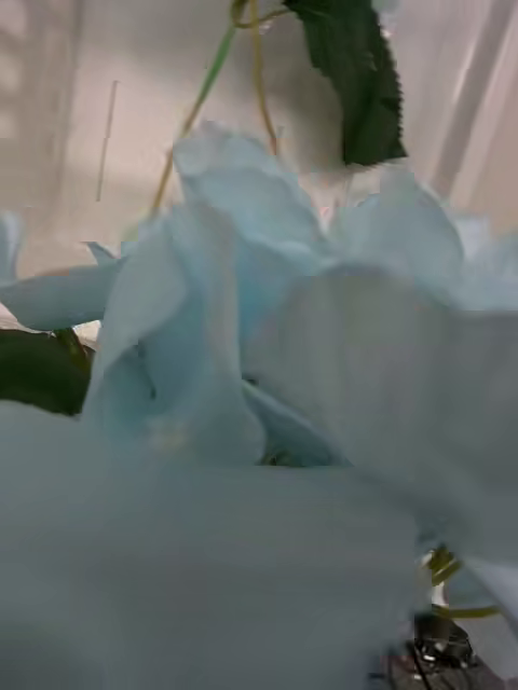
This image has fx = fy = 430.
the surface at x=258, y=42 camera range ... 26 centimetres
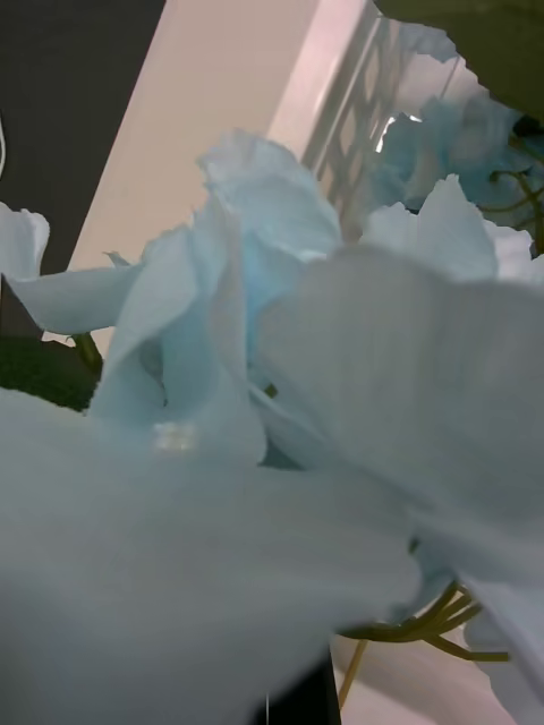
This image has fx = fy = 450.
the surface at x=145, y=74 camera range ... 29 centimetres
